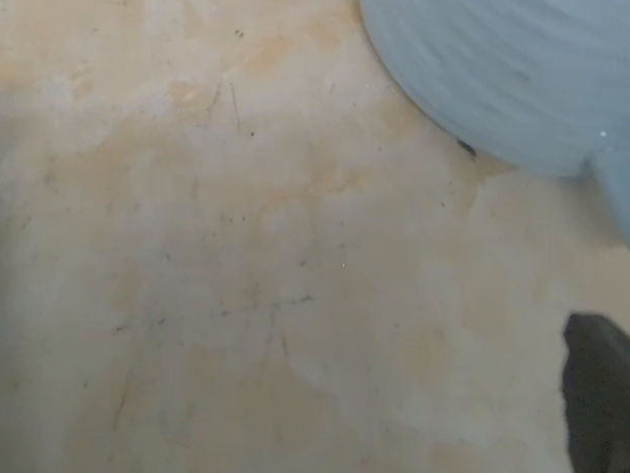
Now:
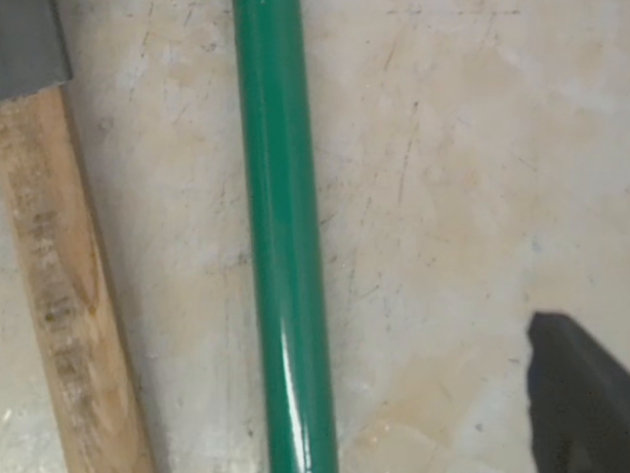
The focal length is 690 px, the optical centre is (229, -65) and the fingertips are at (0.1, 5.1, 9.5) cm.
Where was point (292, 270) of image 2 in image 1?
out of view
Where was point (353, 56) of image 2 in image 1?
[62, 414]
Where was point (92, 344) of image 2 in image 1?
out of view
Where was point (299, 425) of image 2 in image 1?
out of view
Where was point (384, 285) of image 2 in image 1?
out of view
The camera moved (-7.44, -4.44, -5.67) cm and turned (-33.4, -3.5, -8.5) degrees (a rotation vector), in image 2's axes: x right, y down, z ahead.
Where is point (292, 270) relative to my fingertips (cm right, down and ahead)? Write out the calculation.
Same point in image 1: out of view, so can't triangulate
Depth ≈ 20.9 cm
Right of the camera ≈ 1.9 cm
Down from the camera ≈ 9.4 cm
Offset = (right, down, depth) − fingertips = (1.9, 9.4, 20.9) − (0.1, 5.1, 9.5) = (1.8, 4.3, 11.4) cm
Is that point where the fingertips would close? no
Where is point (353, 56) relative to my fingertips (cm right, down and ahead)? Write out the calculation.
Same point in image 1: (62, 414)
Lens distortion: small
Corrected for the turn = (62, 414) rotated by (33.4, 3.5, 8.5) degrees = (102, -70)
Shift in x = 102 − 353 = -251 px
Pixels from centre = 102 − 229 = -127 px
Depth = (focal length × move right − pixels from centre × move ahead) ÷ shift = (690 × (-7.44) − (-127) × (-5.67)) ÷ (-251) = (-5133.6 − 720.09) ÷ (-251) = -5853.69 ÷ (-251) = 23.3 cm
Right of the camera ≈ 4.2 cm
Down from the camera ≈ 3.8 cm
Offset = (right, down, depth) − fingertips = (4.2, 3.8, 23.3) − (0.1, 5.1, 9.5) = (4.1, -1.3, 13.8) cm
Is that point where the fingertips would close? no
